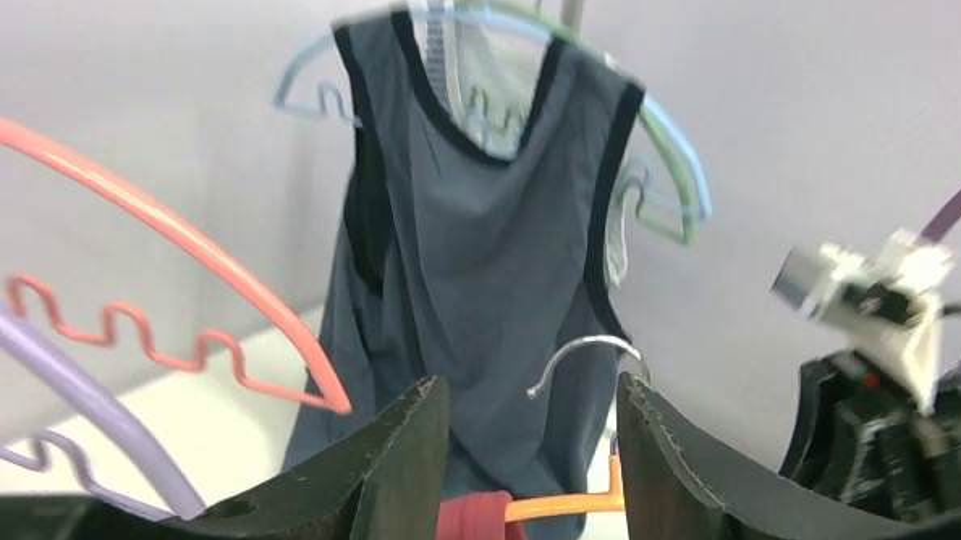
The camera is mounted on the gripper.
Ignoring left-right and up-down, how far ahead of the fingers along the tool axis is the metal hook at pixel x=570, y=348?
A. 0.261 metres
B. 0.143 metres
A. 0.261 metres
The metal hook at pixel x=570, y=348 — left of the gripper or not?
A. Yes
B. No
B. No
